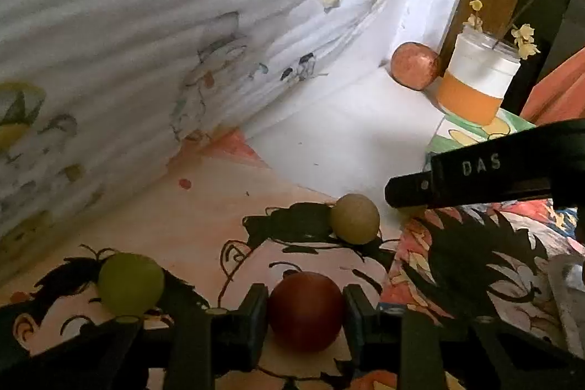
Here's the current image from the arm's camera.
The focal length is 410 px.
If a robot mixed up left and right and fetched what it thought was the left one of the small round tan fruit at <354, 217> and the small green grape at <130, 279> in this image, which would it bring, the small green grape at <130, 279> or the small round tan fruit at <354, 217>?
The small round tan fruit.
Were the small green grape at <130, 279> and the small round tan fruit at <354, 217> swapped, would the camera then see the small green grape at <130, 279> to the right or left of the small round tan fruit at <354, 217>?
Right.
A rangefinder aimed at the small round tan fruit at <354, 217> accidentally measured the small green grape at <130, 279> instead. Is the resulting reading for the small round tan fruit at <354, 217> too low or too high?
Too low.
